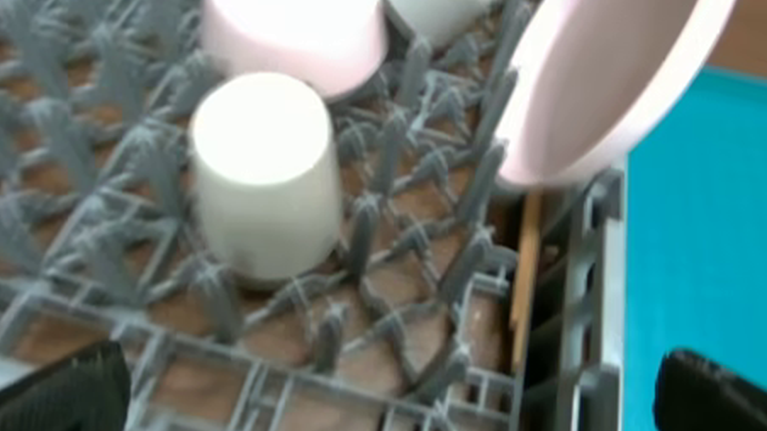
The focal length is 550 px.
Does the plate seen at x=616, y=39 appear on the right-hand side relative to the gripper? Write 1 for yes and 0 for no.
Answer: 1
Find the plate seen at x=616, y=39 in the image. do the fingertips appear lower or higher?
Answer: lower
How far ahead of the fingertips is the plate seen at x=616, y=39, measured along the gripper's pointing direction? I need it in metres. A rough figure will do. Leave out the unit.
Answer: 0.25
